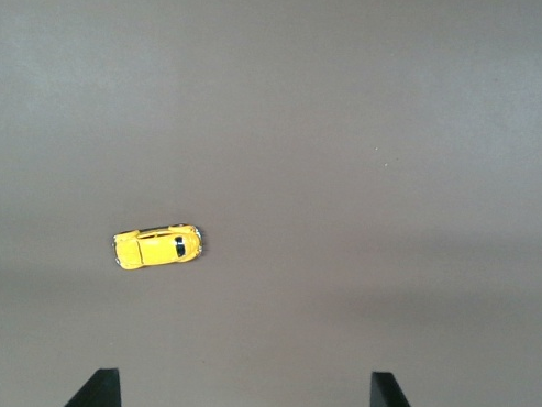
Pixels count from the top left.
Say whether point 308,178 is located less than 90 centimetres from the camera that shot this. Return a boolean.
True
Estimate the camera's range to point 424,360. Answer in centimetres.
56.7 centimetres.
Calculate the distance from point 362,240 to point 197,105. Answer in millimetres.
264 millimetres.
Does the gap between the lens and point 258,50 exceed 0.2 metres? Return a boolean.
True
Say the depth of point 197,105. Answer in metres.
0.518 metres.
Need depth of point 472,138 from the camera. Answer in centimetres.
52.1 centimetres.
